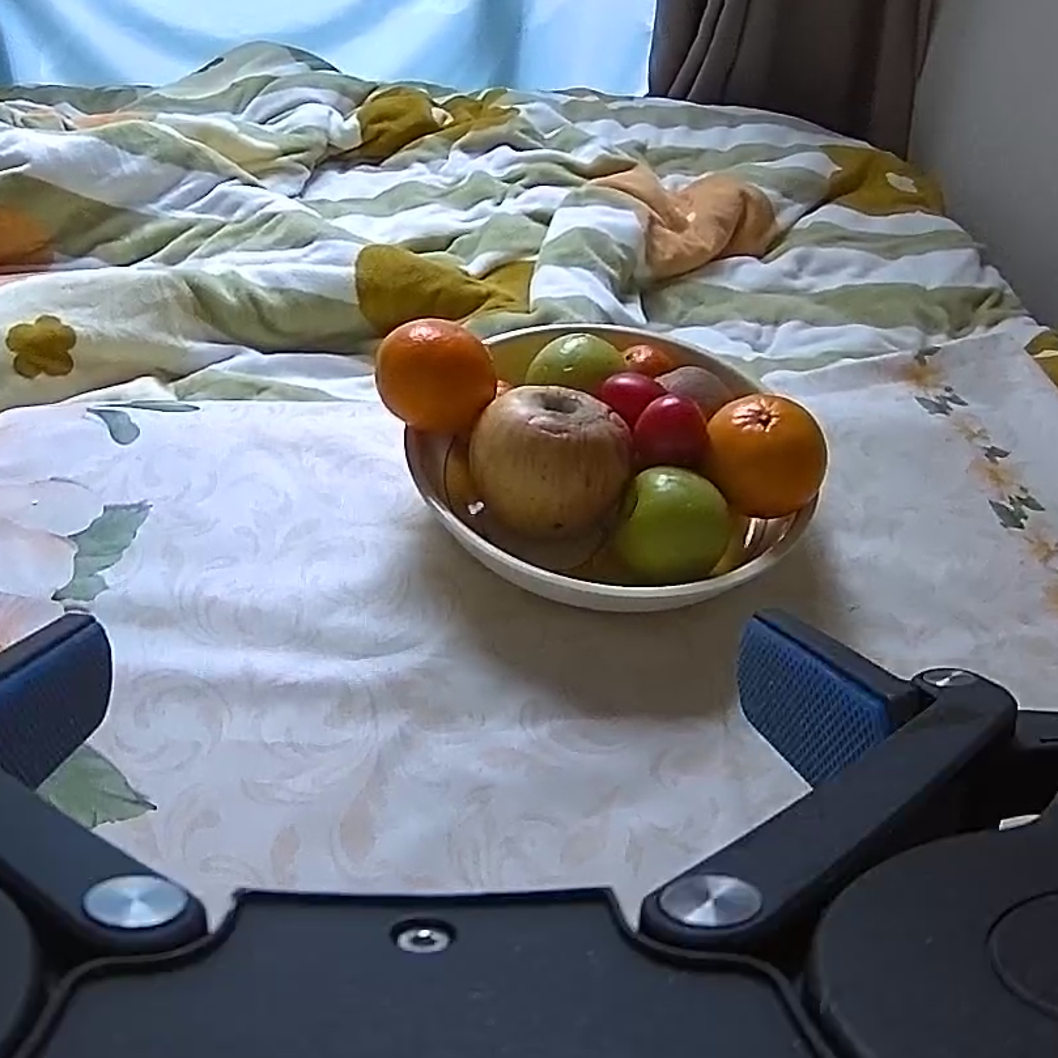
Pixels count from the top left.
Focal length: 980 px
From the image, the width of the small green apple seen at (674,522) is estimated at 0.05m.
